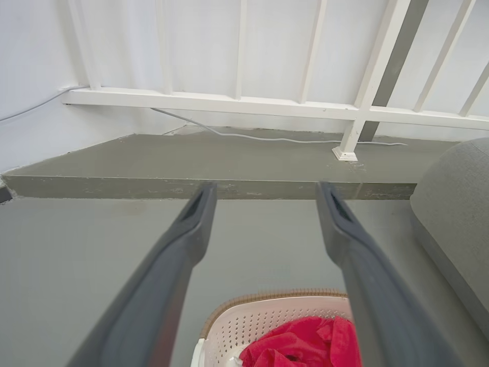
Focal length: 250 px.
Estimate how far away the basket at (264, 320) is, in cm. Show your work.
Real size ≈ 23.6 cm
Opposite edges: (194, 348), (339, 291)
Size in the image = √((339 − 194)² + (348 − 291)²) = 156 px
Depth = focal length × real size ÷ size in the image = 250 × 23.6 ÷ 156 = 37.8 cm
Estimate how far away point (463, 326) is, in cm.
51.1
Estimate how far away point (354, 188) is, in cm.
78.7
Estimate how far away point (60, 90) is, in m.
0.632
